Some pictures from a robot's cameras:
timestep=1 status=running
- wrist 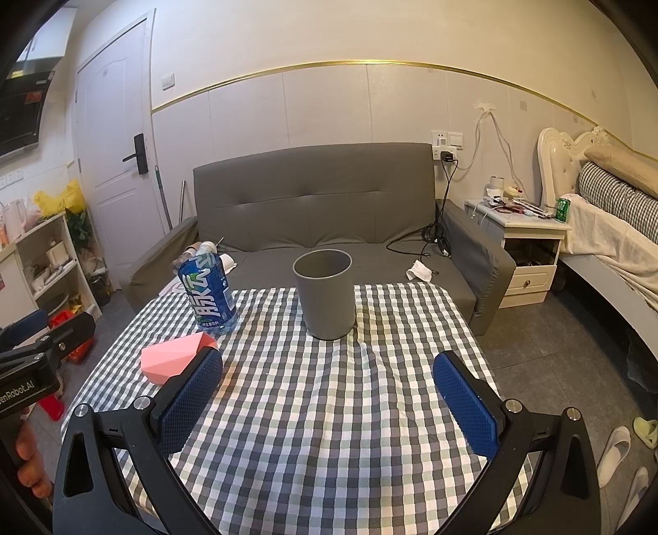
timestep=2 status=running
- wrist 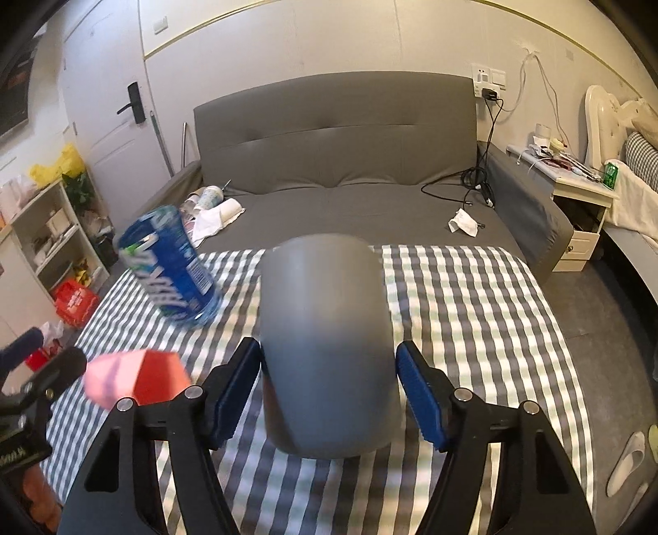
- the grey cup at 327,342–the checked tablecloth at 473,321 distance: 0.162 m
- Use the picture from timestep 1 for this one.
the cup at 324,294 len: 0.119 m
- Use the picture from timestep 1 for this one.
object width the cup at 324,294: 0.067 m
